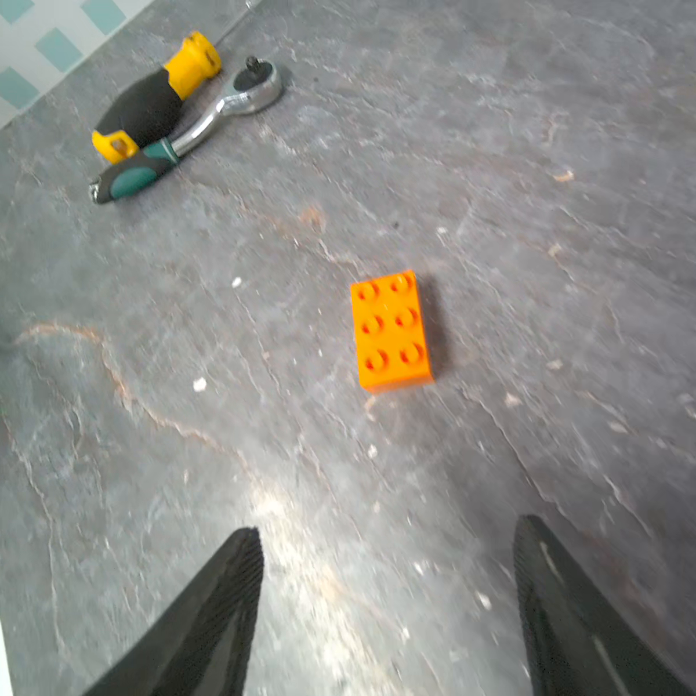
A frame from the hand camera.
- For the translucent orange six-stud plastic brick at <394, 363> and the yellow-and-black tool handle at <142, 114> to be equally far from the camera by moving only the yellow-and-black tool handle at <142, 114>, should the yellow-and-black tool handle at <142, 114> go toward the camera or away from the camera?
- Toward the camera.
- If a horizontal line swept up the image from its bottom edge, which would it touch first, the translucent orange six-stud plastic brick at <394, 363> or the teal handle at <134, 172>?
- The translucent orange six-stud plastic brick.
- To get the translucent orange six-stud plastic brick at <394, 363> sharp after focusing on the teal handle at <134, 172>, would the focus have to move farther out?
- No.
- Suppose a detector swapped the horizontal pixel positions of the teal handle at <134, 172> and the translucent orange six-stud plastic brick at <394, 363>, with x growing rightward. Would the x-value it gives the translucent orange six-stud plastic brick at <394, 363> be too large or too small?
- Too small.
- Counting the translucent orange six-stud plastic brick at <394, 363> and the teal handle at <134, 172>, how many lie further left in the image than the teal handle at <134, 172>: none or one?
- None.
